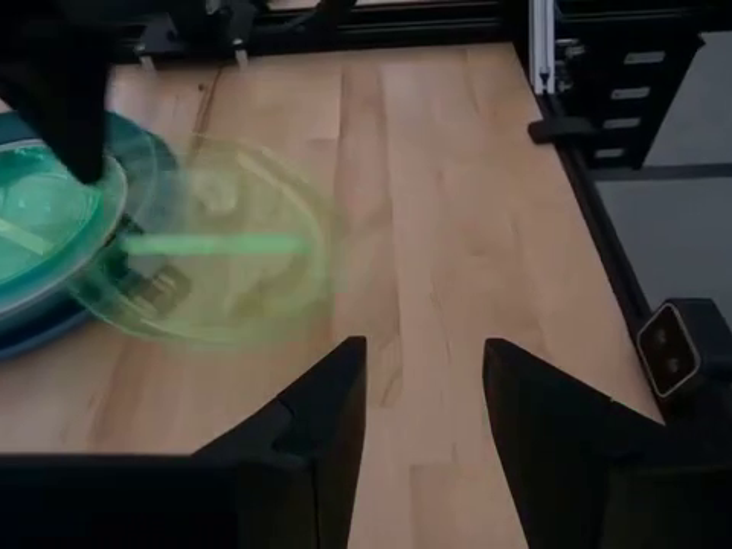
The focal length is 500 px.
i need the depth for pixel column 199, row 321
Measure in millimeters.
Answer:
approximately 346mm
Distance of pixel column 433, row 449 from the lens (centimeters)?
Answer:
approximately 27.9cm
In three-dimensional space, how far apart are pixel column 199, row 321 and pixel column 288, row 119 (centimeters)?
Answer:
approximately 24.3cm
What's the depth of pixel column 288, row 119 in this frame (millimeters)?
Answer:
approximately 496mm
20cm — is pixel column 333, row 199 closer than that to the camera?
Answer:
no
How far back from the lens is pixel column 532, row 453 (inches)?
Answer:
approximately 3.1in
